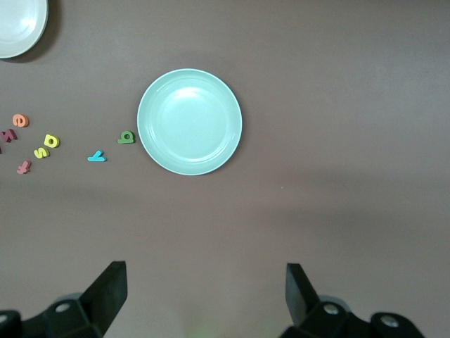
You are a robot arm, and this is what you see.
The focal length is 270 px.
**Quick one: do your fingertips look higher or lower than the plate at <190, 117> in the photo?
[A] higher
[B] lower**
B

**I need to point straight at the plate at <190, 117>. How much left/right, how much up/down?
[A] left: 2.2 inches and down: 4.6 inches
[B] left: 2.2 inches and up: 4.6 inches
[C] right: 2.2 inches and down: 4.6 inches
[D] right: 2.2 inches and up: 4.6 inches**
B

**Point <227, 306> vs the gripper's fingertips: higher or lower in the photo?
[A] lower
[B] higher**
A

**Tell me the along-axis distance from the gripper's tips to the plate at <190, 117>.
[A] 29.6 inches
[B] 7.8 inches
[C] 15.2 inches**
C

